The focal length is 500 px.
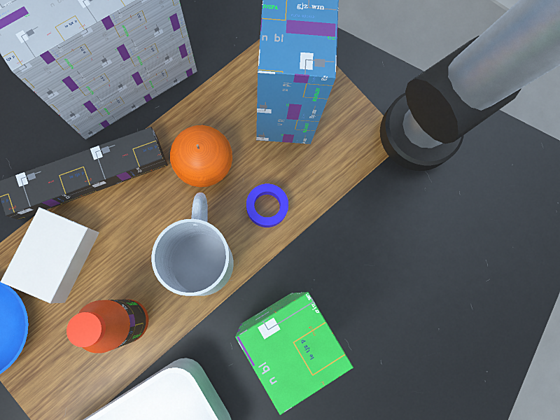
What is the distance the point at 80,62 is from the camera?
1.571 feet

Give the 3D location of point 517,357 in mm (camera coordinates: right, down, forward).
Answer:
(289, 179, 603)

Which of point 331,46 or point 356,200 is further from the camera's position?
point 356,200

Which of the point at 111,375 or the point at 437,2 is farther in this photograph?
the point at 437,2

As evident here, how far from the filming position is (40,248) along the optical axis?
1.803ft

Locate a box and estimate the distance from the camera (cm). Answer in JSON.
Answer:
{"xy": [50, 257], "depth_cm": 54.9}

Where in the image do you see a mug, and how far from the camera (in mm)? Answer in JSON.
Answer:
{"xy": [192, 255], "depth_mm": 597}

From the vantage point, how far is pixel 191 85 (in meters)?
0.640

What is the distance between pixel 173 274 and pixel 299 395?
244 millimetres

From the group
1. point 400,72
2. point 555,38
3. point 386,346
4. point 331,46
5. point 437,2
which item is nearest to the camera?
point 555,38

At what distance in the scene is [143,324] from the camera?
560 mm

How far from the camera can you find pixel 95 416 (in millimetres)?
491

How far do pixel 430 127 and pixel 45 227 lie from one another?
1.422 ft

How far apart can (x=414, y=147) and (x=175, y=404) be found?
0.413 m

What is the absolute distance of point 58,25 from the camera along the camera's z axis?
1.440 feet

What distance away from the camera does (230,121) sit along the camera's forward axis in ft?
2.075

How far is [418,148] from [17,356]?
51.7cm

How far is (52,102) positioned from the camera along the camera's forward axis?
0.508 metres

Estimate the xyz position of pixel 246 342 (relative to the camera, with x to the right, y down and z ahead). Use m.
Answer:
(-0.028, 0.108, 0.404)

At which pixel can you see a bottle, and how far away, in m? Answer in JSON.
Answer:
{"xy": [108, 325], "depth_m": 0.457}
